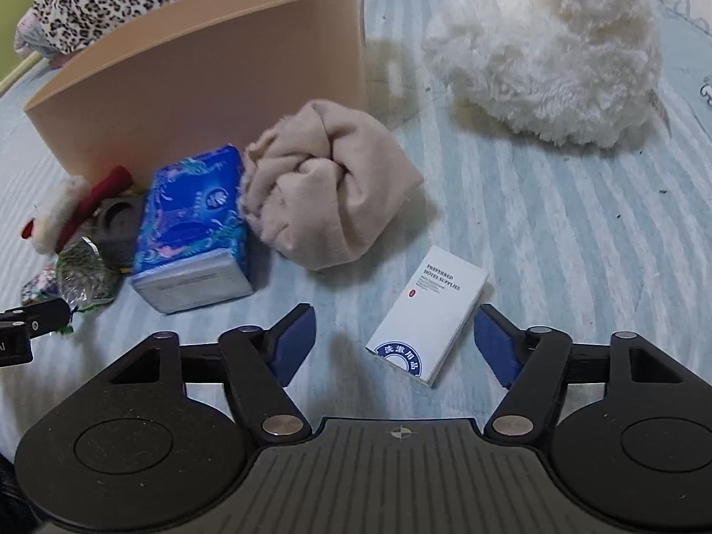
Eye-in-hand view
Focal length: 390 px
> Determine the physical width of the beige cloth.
3.1 inches
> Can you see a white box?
yes
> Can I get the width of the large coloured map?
no large coloured map in view
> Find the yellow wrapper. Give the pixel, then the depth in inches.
not in view
